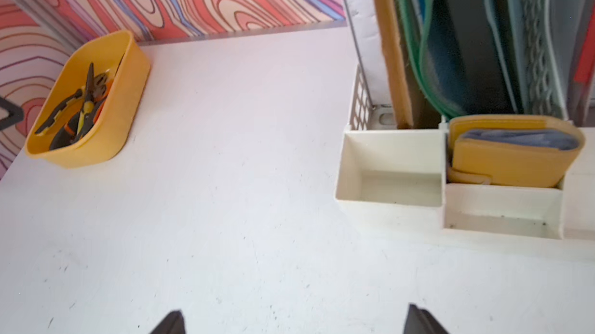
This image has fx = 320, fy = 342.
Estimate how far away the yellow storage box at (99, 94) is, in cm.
53.2
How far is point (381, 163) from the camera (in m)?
0.317
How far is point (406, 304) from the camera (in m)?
0.292
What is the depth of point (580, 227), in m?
0.255
